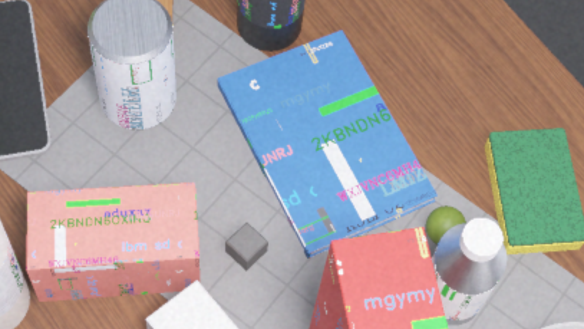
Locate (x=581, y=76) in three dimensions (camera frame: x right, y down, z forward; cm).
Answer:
(54.1, -16.3, 215.7)

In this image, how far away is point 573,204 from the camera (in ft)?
3.26

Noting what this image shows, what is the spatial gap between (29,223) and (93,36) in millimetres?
152

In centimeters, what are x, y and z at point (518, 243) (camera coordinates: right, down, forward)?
(19.0, 6.6, 97.5)

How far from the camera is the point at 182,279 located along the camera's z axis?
94.1 centimetres

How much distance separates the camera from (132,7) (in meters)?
0.94

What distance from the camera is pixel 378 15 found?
43.11 inches

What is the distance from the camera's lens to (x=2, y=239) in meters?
0.83

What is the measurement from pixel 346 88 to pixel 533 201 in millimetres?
193

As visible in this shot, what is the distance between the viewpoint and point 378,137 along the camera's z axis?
102.3 cm

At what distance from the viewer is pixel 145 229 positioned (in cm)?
90.7

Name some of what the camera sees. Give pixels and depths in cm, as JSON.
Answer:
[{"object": "box", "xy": [112, 240], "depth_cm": 90.2}, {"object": "cube", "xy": [246, 246], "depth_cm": 96.1}]

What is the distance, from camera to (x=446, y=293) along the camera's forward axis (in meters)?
0.91
